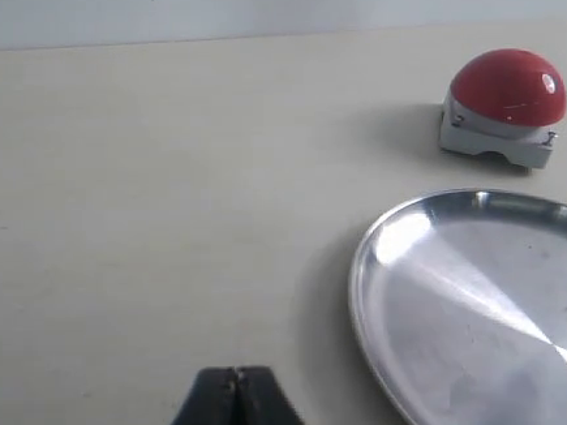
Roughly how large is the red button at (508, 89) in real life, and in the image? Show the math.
True span ≈ 8.7 cm
Edges: (494, 153), (517, 49)
Apparent span = √((517 − 494)² + (153 − 49)²) = 107 px
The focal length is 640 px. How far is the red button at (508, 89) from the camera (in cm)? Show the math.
Distance = focal length × true span ÷ apparent span = 640 × 8.7 ÷ 107 = 52.0 cm
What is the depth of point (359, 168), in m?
0.507
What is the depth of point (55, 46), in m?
0.585
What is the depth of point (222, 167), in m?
0.486
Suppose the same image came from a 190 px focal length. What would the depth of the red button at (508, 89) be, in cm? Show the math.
Distance = focal length × true span ÷ apparent span = 190 × 8.7 ÷ 107 = 15.4 cm
